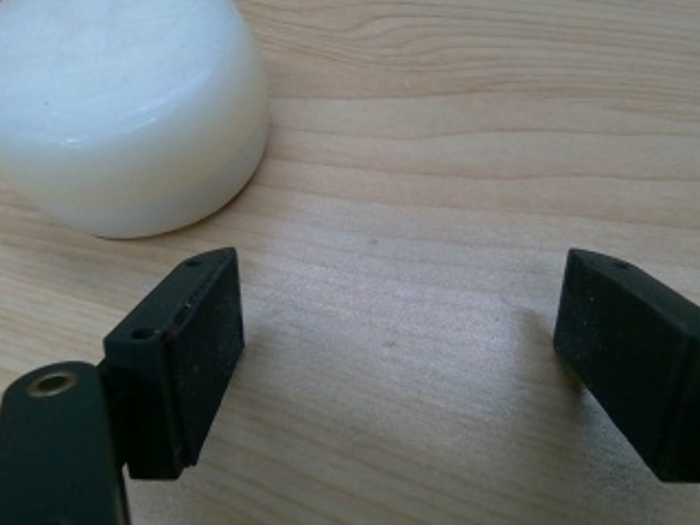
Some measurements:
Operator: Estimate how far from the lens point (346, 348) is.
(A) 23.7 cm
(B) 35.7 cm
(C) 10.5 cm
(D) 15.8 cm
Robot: (C)
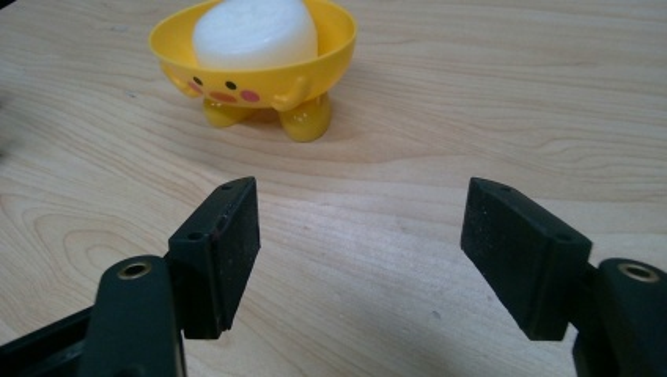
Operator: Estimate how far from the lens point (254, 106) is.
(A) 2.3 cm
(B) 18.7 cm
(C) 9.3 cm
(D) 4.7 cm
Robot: (B)
